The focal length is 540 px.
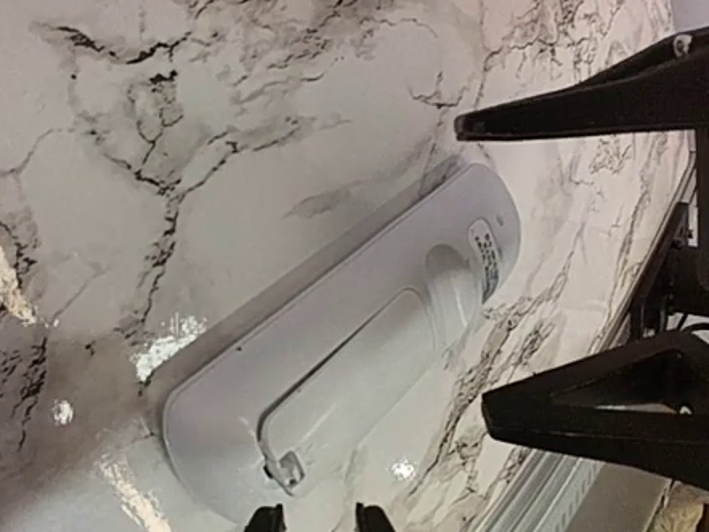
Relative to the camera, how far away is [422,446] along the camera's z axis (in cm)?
19.8

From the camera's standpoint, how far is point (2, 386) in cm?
9.1

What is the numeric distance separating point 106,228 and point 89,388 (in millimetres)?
35

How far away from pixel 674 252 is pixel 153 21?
463 millimetres

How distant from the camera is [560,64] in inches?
9.88

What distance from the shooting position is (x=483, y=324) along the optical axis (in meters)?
0.218

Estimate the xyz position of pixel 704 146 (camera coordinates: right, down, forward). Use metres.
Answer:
(0.096, -0.031, 0.124)

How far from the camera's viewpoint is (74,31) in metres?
0.093

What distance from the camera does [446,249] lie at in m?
0.158

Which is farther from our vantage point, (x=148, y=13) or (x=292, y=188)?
(x=292, y=188)

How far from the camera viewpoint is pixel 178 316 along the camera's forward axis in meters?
0.120

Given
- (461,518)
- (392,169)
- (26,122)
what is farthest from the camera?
(461,518)

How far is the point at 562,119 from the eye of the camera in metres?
0.088

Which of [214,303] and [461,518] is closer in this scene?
[214,303]

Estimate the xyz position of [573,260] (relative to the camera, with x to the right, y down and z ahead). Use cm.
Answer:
(12.1, -0.3, 28.2)

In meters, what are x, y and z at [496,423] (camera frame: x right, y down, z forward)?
(0.031, 0.035, 0.113)

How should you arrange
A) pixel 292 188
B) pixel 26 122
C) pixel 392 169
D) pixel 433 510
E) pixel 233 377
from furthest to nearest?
1. pixel 433 510
2. pixel 392 169
3. pixel 292 188
4. pixel 233 377
5. pixel 26 122

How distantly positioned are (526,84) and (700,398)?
0.516 feet

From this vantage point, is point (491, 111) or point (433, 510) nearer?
point (491, 111)

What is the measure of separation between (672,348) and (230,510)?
0.409ft

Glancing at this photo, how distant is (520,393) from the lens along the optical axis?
122 mm

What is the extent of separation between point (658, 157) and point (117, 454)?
0.462 metres

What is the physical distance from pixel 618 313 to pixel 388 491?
0.829ft
